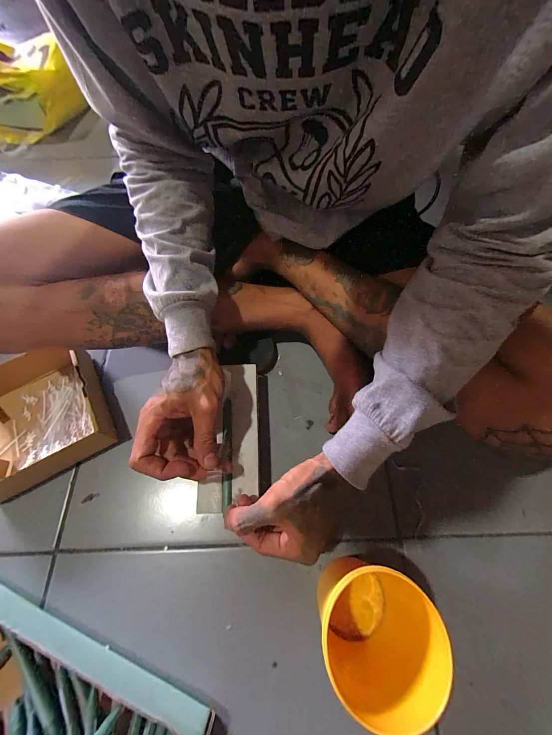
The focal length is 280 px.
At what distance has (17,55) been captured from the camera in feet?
2.314

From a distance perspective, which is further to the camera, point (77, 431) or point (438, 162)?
point (77, 431)

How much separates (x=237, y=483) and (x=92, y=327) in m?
0.249

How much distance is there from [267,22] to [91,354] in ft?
1.409

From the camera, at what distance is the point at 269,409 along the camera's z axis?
0.409m

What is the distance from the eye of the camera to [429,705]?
18.6 centimetres

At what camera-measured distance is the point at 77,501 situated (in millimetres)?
355

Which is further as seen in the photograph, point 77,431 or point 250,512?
point 77,431

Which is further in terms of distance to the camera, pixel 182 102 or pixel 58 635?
pixel 58 635

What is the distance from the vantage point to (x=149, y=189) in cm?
30.3

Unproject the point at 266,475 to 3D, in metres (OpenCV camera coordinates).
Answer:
(-0.012, 0.139, 0.365)

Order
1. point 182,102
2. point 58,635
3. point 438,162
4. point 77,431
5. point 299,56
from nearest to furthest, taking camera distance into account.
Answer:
point 299,56, point 438,162, point 182,102, point 58,635, point 77,431

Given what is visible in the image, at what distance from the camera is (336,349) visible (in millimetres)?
372

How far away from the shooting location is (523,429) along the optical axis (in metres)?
0.246

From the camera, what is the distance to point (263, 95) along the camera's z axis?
0.222 m

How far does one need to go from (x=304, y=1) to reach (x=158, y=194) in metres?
0.202

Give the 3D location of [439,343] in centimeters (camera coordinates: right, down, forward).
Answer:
(13.6, -2.0, 23.6)

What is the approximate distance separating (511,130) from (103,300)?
0.386 m

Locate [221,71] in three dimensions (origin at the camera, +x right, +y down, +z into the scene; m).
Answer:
(-0.041, -0.223, 0.214)

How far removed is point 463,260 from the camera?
0.803ft

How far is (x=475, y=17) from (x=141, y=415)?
351mm

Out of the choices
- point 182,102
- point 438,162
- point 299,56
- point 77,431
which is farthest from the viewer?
point 77,431

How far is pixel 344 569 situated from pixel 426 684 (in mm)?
128
